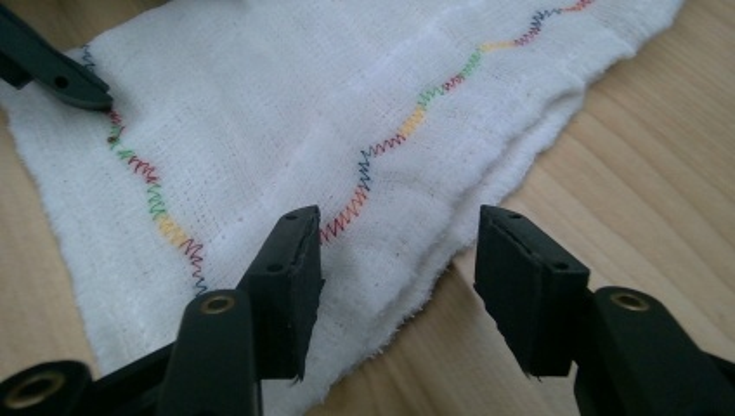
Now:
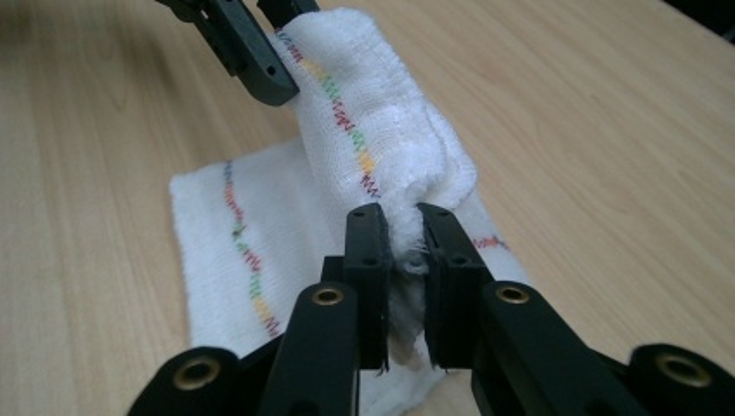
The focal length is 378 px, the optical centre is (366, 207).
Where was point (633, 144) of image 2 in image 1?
out of view
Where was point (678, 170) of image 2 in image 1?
out of view
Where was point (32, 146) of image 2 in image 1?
out of view
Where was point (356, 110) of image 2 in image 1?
out of view
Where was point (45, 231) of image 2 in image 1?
out of view
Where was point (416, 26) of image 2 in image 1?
out of view
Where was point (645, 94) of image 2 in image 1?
out of view
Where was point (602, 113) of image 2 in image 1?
out of view
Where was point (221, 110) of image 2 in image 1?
out of view
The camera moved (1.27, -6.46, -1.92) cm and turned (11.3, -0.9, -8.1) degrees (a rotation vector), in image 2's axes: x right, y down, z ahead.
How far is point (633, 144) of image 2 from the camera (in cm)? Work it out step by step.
Same point in image 1: out of view, so can't triangulate
Depth by eye: about 24.9 cm
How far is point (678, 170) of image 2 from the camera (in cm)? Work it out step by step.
Same point in image 1: out of view, so can't triangulate
Depth by eye: about 24.0 cm
